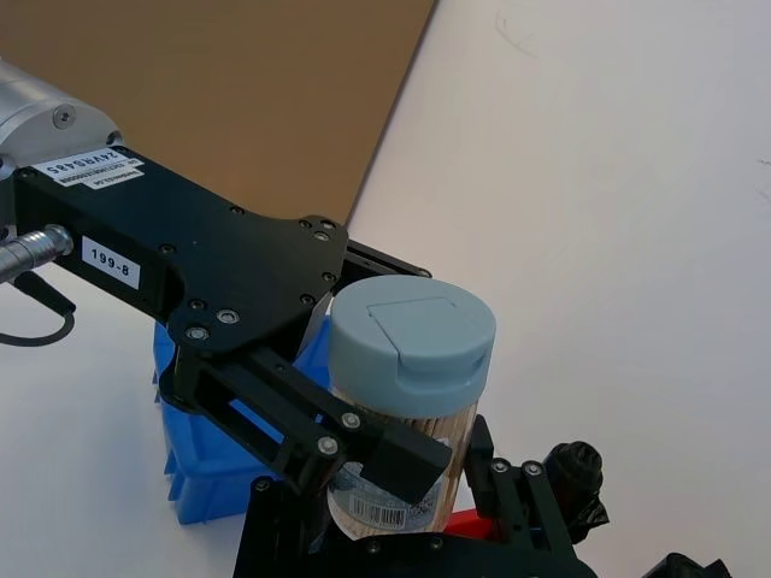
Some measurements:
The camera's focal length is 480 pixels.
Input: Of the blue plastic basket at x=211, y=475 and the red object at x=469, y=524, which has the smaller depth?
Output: blue plastic basket
